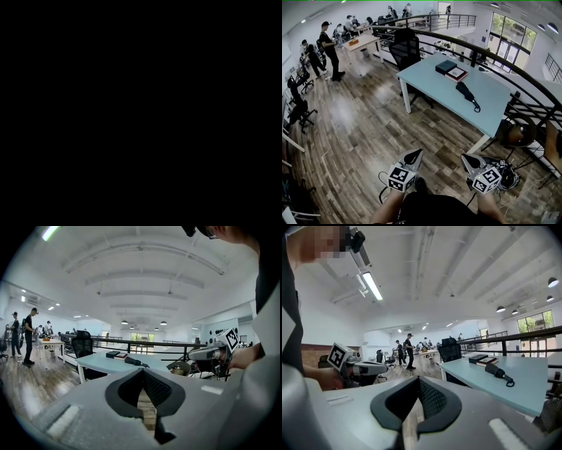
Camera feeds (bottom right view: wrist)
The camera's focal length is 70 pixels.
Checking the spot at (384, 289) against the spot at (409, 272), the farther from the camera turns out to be the spot at (384, 289).
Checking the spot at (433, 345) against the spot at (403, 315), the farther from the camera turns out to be the spot at (433, 345).
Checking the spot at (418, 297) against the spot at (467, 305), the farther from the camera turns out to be the spot at (467, 305).
